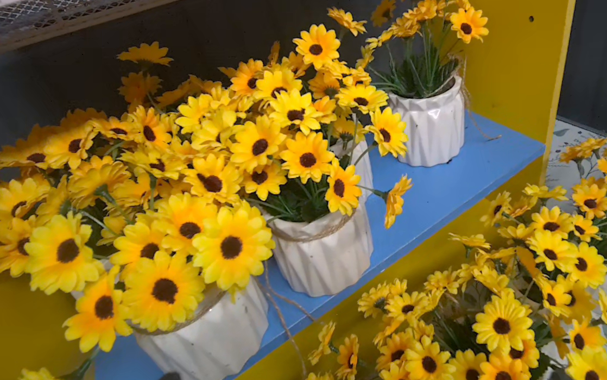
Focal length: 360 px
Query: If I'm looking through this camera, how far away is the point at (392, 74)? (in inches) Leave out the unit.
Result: 15.8
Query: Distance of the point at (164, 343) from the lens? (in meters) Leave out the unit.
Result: 0.264
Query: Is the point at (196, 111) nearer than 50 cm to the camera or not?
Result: Yes
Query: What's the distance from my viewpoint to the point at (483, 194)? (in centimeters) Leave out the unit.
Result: 35.9
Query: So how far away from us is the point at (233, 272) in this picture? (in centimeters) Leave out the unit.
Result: 20.1
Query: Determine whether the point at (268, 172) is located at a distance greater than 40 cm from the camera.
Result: No
